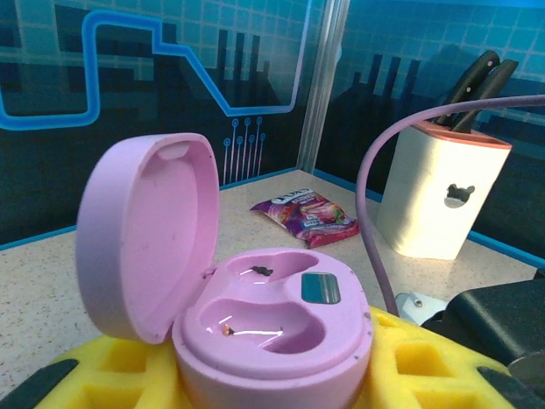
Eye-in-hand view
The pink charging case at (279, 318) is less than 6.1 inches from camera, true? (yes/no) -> Yes.
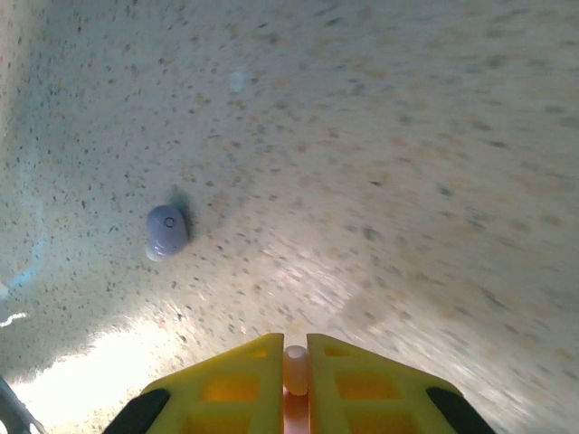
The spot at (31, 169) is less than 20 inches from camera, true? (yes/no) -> Yes.
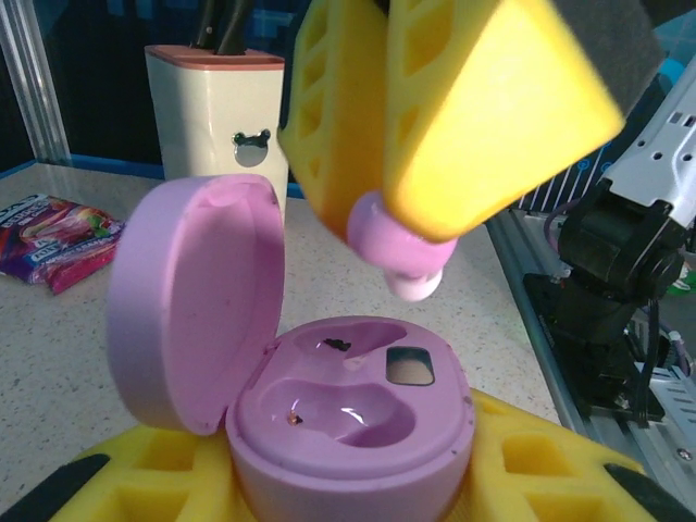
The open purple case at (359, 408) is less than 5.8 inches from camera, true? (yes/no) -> Yes.
